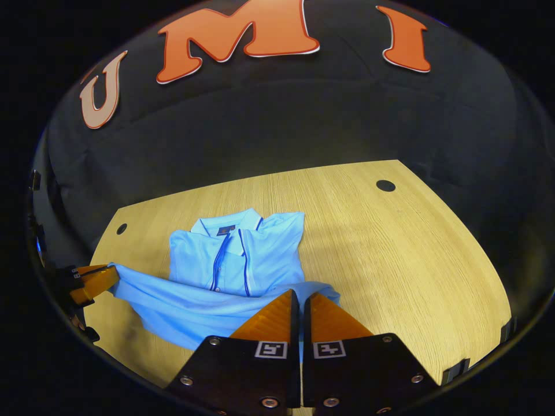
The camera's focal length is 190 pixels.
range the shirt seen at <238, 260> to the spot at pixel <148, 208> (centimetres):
41.2
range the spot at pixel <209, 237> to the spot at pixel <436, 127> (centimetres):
70.7
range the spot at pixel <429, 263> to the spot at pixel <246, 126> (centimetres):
49.4
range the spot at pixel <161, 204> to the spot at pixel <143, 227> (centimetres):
10.4
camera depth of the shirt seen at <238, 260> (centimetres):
30.1
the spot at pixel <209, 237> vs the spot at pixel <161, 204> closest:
spot at pixel <209, 237>
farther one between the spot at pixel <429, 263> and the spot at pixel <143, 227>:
spot at pixel <143, 227>
